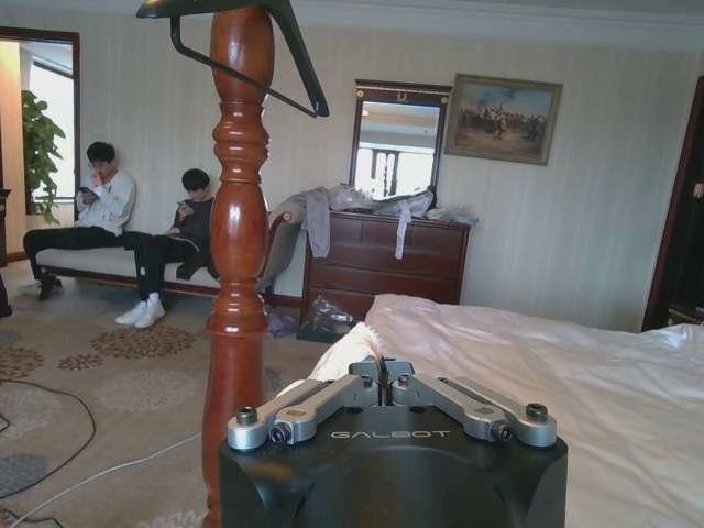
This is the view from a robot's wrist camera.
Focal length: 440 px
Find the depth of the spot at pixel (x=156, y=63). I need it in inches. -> 140.5 in from the camera.
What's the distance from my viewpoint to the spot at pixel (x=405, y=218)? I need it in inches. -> It's 121.0 in away.
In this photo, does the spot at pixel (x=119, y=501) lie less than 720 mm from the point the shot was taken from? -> No.
